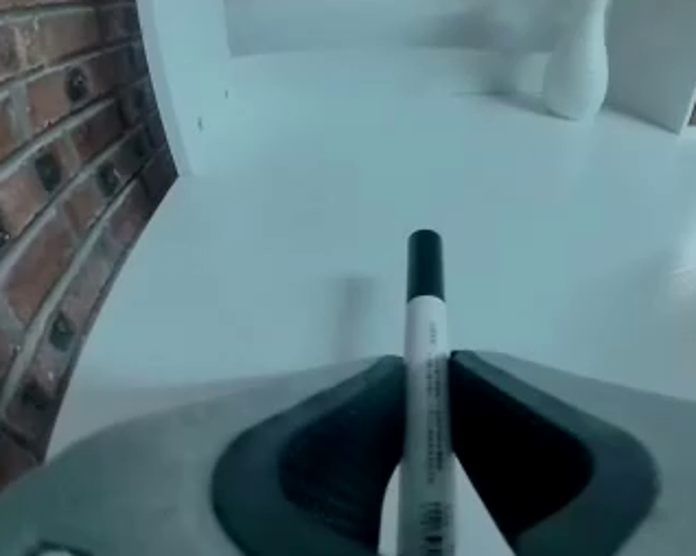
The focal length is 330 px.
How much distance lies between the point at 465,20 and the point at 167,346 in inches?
25.89

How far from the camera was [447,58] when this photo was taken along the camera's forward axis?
0.438m

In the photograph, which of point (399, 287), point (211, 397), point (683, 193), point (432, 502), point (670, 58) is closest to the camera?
point (432, 502)

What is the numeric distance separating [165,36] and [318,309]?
27.3 cm

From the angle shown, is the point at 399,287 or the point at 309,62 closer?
the point at 399,287

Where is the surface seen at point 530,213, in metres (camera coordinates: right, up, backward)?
(0.141, 0.046, -0.228)

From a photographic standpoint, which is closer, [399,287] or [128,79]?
[399,287]

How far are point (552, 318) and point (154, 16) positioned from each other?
0.370 m

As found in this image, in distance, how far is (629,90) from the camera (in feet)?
1.282

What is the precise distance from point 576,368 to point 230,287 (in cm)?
19.4

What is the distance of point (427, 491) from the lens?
0.092 m

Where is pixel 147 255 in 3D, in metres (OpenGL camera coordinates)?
(-0.145, 0.011, -0.234)

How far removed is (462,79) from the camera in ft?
1.517

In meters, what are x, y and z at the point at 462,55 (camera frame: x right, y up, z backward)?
(0.178, 0.361, -0.436)

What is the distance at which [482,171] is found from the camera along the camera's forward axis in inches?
11.02

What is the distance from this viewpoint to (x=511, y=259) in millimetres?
195

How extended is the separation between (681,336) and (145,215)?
607 millimetres

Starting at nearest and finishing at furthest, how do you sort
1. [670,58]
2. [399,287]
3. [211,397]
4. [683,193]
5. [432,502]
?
[432,502], [211,397], [399,287], [683,193], [670,58]

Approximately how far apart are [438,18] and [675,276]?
57.1 centimetres

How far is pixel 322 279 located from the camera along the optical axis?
20.3 centimetres

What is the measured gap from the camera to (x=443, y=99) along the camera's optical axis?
0.456 meters

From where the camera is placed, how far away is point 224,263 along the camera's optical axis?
0.221 metres

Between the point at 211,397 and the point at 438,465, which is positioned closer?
the point at 438,465
